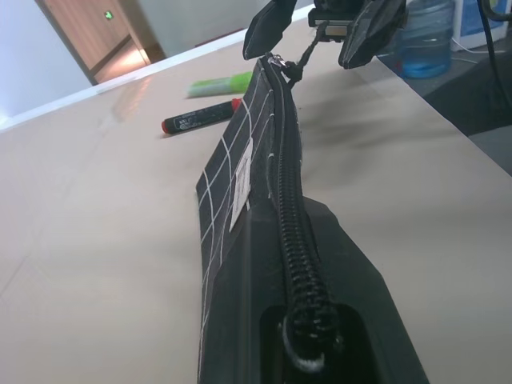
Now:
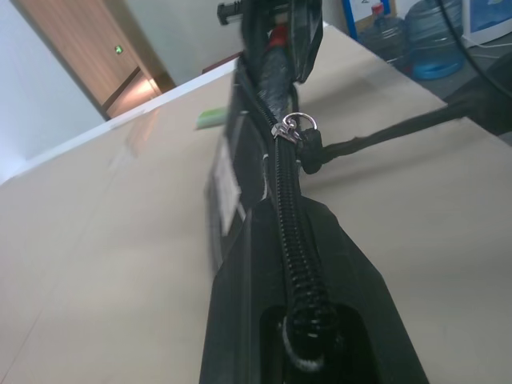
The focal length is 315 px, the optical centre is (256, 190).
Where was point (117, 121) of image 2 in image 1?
[105, 86]
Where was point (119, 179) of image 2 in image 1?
[106, 140]
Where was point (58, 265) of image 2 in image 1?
[42, 215]
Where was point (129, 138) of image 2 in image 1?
[117, 102]
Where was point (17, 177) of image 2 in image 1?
out of view
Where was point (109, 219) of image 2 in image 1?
[95, 176]
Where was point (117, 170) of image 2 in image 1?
[104, 131]
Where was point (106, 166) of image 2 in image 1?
[93, 127]
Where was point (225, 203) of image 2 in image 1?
moved
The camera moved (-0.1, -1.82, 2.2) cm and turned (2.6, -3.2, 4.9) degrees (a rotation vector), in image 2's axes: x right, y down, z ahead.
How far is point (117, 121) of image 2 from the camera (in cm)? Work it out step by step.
Match in image 1: (105, 86)
Lens distortion: small
With the camera's turn undone = (105, 86) rotated by (-2.6, 3.2, -4.9) degrees = (120, 116)
Shift in y = 116 − 121 = -5 px, too small to triangulate
Estimated depth ≈ 76.6 cm
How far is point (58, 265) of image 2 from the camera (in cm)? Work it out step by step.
Match in image 1: (42, 215)
Lens distortion: small
With the camera's turn undone = (42, 215) rotated by (-2.6, 3.2, -4.9) degrees = (69, 245)
Shift in y = 245 − 265 = -20 px
Pixels from centre = 245 − 190 = 55 px
Depth = (focal length × move down − pixels from centre × move ahead) / shift = (315 × (-1.82) − 55 × 2.2) / (-20) = (-573.3 − 121) / (-20) = -694.3 / (-20) = 34.7 cm
